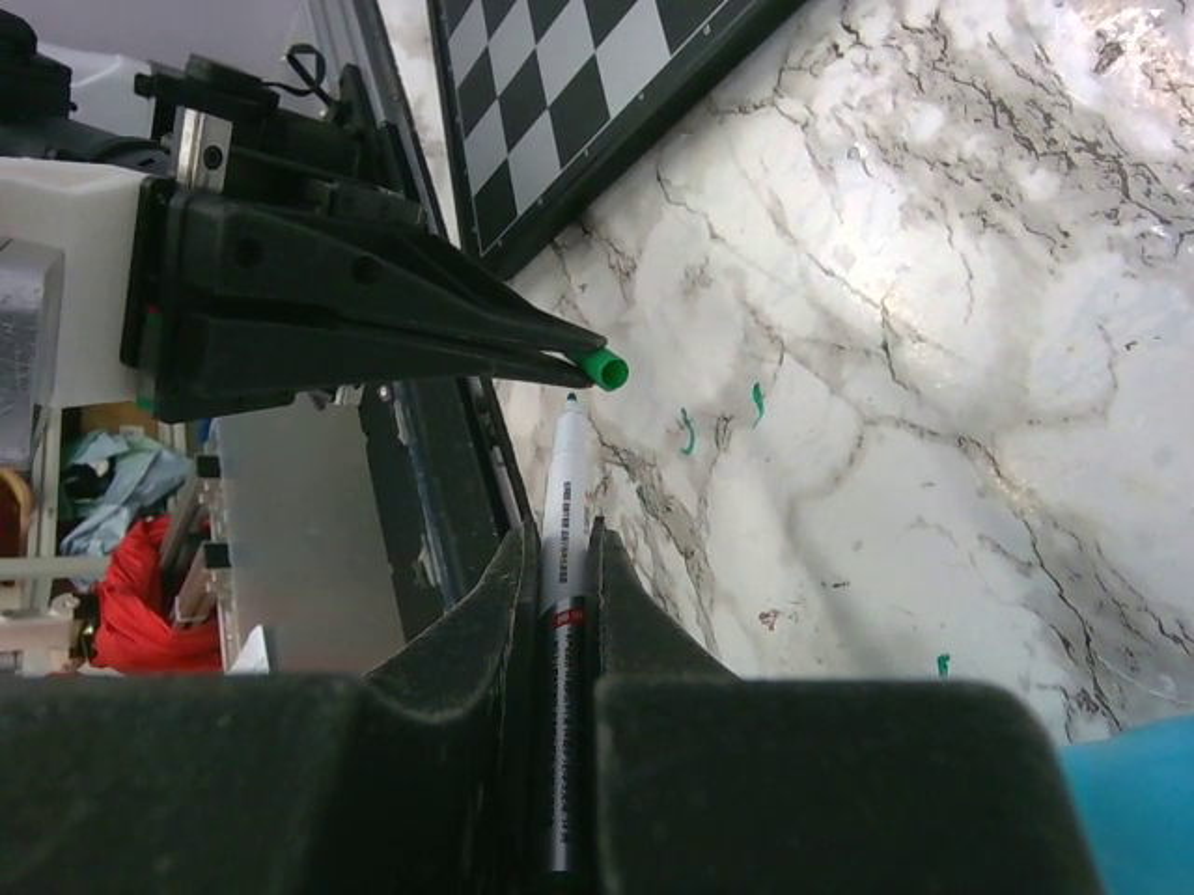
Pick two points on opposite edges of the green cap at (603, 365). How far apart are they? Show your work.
Real span ≈ 1.5 cm
Endpoints: (592, 354), (623, 385)
Span in the image = √((623 - 592)² + (385 - 354)²) = 44 px
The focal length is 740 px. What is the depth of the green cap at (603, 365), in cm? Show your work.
Depth = focal length · real span / span in the image = 740 · 1.5 / 44 = 25.2 cm
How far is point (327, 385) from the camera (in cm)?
21.3
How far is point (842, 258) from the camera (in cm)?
23.6
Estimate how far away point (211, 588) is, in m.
0.81
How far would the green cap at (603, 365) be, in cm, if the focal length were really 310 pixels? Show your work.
Depth = focal length · real span / span in the image = 310 · 1.5 / 44 = 10.6 cm
